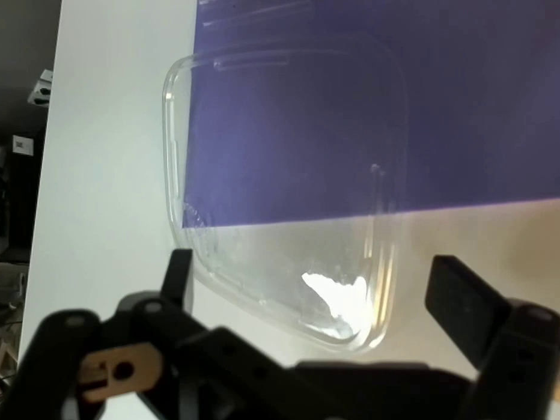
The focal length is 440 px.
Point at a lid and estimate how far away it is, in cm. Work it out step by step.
Location: (285, 109)
Edges: (284, 40), (289, 326)
Size in pixels = √((289 - 284)² + (326 - 40)²) = 286 px
Physical size ≈ 16.7 cm
Depth = focal length × physical size / size in pixels = 440 × 16.7 / 286 = 25.7 cm
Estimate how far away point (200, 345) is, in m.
0.09
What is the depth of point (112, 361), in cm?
11.1
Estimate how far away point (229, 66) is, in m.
0.30
